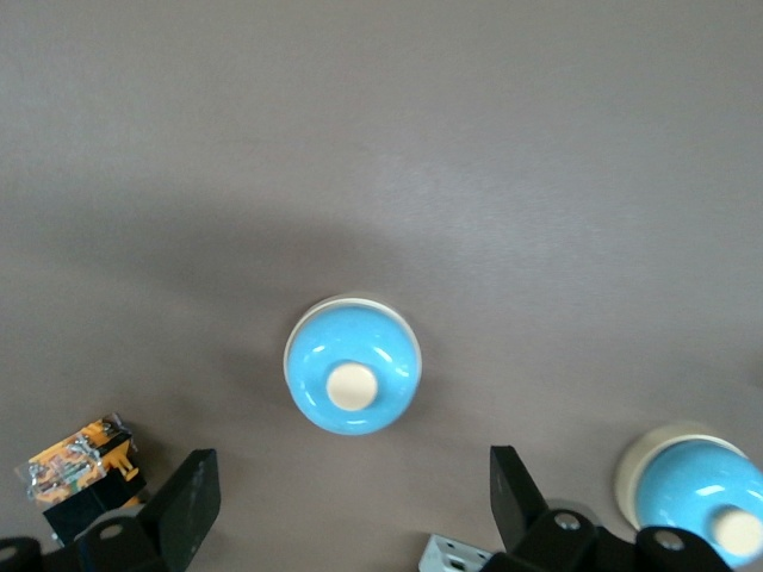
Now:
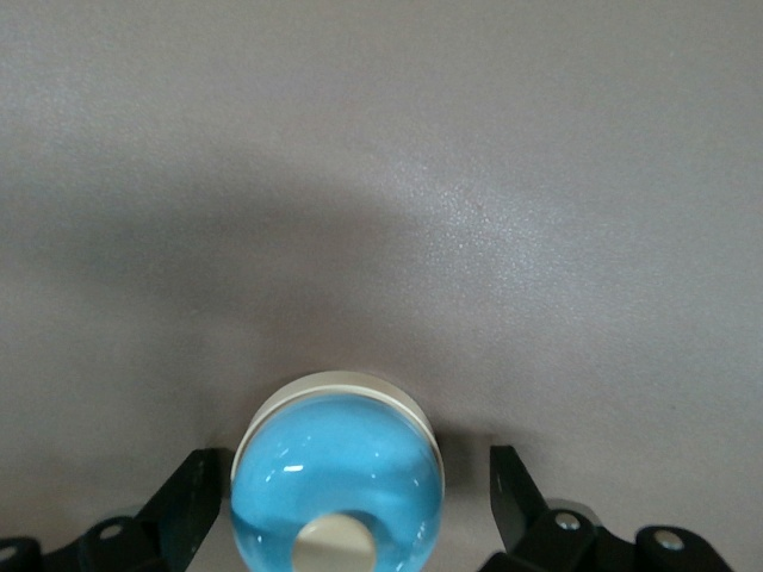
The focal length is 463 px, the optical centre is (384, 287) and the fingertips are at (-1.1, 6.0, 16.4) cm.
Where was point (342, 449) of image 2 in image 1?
[351, 333]
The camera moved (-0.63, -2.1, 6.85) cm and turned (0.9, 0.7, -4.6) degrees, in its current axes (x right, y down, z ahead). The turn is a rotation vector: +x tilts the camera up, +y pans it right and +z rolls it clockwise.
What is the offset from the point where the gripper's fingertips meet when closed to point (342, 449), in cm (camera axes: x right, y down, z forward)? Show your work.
In image 1: (351, 333)
Lens distortion: small
With the camera's turn undone = (351, 333) rotated by (-0.9, -0.7, 4.6) degrees = (341, 337)
Disparity in y = 337 - 449 = -112 px
Pixels from centre = 337 - 287 = 50 px
Depth = (focal length * move down - pixels from centre * move ahead) / disparity = (463 * (-2.1) - 50 * 6.85) / (-112) = (-972.3 - 342.5) / (-112) = -1314.8 / (-112) = 11.7 cm
Right of the camera = (x - centre x) * depth / focal length = (342 - 384) * 11.7 / 463 = -1.1 cm
Down from the camera = (y - centre y) * depth / focal length = (449 - 287) * 11.7 / 463 = 4.1 cm
From the fingertips = (right, down, depth) - fingertips = (-1.1, 4.1, 11.7) - (-1.1, 6.0, 16.4) = (0.0, -1.9, -4.7) cm
Would the fingertips close on that exact spot? no
